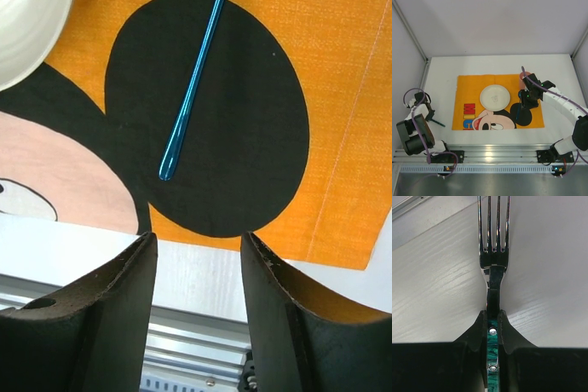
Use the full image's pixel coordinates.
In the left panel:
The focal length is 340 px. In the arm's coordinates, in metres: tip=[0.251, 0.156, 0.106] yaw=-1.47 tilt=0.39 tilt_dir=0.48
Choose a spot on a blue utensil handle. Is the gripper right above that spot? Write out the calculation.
Blue utensil handle: pixel (192, 85)
Spot straight below the gripper: (219, 155)
Gap right in the picture ≈ -0.018 m
Gap up in the picture ≈ 0.046 m
Picture right, in the arm's axes = (cos(yaw), sin(yaw)) = (cos(-1.47), sin(-1.47)) = (0.101, -0.995)
Picture up, in the arm's axes = (-sin(yaw), cos(yaw)) = (0.995, 0.101)
Move = gap right × picture right + gap up × picture up = -0.018 × (0.101, -0.995) + 0.046 × (0.995, 0.101) = (0.044, 0.023) m
New position = tip + move = (0.251, 0.156) + (0.044, 0.023) = (0.295, 0.179) m
Distance to move = √(0.044² + 0.023²) = 0.050 m
Lined up (within 0.02 m)? 0.050 ≥ 0.02, so no
